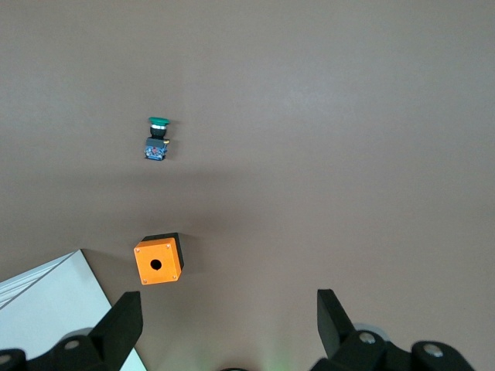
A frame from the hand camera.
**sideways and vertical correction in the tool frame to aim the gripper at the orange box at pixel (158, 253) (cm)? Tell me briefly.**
The gripper should go 15.7 centimetres left and 11.3 centimetres down.

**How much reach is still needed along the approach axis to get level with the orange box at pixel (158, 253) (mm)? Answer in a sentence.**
The approach depth from the fingertips to the orange box at pixel (158, 253) is about 396 millimetres.

